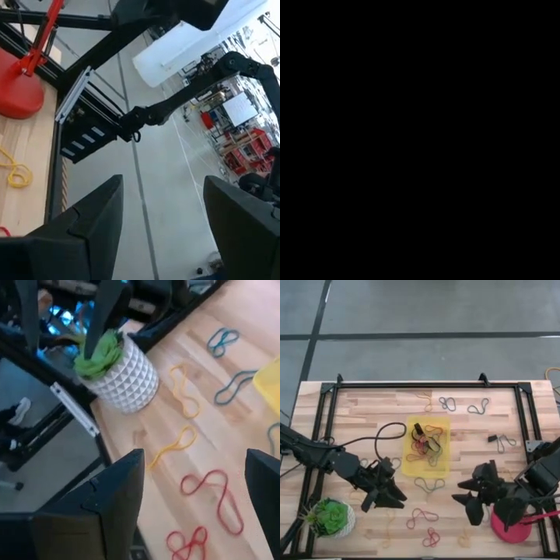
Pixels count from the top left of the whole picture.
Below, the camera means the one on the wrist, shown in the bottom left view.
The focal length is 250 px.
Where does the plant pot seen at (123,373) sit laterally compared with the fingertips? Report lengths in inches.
4.3 inches left
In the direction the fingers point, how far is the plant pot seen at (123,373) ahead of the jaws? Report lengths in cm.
38.1 centimetres
